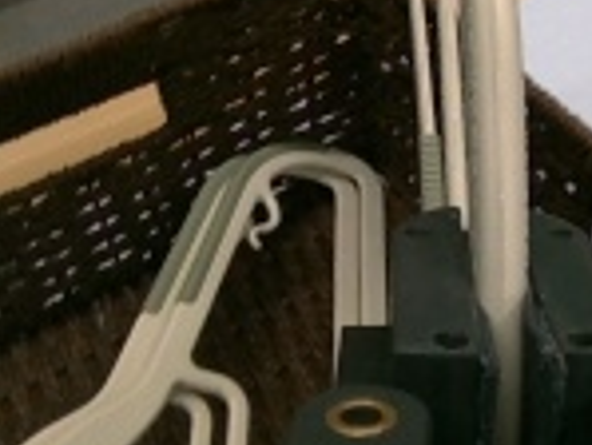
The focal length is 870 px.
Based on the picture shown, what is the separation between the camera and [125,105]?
472mm

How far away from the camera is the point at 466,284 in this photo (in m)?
0.090

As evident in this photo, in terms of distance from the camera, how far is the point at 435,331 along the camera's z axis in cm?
8.1

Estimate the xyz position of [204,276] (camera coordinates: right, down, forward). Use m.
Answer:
(-0.031, 0.019, 0.310)

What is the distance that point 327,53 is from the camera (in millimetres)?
356

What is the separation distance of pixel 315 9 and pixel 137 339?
0.144 m

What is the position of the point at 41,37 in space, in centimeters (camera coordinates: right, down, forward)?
(-43.1, -31.8, 154.3)

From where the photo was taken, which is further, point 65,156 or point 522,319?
point 65,156

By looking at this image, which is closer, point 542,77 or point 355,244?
point 355,244

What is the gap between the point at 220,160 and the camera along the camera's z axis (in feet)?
1.201

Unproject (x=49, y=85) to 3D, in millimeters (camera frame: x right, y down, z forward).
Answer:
(-83, -47, 306)

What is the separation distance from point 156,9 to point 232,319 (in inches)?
4.96

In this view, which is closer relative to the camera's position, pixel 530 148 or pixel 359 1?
pixel 530 148

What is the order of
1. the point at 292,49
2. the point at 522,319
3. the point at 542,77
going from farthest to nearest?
1. the point at 542,77
2. the point at 292,49
3. the point at 522,319

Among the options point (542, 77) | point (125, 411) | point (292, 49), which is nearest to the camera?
point (125, 411)

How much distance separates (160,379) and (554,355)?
8.34 inches

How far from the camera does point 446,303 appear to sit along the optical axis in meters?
0.086

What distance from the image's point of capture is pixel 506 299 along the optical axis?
0.086 m

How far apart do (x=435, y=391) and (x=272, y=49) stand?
27.7 cm

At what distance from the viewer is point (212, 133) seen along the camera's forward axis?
0.354 metres

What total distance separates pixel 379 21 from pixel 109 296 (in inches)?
6.29

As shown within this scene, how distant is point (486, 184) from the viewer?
0.283ft
